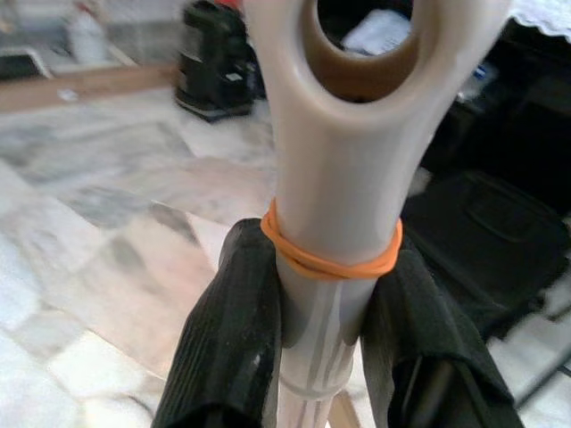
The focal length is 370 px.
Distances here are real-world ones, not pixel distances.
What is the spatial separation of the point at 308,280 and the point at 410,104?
36 millimetres

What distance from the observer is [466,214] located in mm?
963

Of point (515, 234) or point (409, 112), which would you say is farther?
point (515, 234)

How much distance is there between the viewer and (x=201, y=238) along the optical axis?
1.060 m

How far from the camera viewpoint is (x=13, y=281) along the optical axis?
874mm

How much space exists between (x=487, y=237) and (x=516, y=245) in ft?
0.247

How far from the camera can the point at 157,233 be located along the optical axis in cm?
104.9

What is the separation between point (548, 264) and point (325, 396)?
1.009 metres

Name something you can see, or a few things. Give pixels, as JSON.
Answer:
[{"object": "orange rubber band", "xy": [332, 259]}]

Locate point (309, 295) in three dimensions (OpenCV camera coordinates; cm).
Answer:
(0.4, 1.6, 6.9)

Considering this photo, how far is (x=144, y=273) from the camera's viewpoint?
94.5 cm

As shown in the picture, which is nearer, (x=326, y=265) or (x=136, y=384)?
(x=326, y=265)

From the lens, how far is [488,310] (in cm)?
80.3

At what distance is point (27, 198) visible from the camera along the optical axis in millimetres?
1063

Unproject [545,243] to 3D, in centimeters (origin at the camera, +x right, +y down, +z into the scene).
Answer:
(66.7, 7.8, 94.0)

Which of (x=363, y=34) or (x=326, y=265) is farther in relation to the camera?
(x=363, y=34)

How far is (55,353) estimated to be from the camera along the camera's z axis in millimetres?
779
